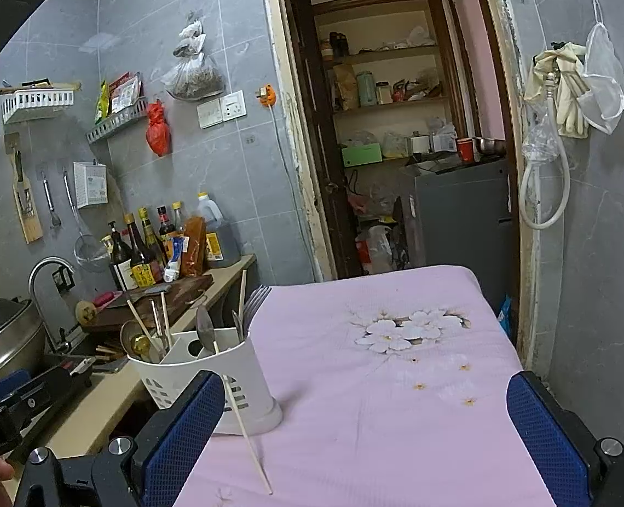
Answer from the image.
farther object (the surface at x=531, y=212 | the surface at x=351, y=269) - the surface at x=351, y=269
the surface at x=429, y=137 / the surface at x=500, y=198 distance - 3.1 feet
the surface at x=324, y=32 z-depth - 6.7 feet
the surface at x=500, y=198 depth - 4.2 feet
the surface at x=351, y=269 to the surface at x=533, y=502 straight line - 5.6 feet
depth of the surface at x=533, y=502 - 0.6 feet
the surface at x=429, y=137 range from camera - 6.8 feet
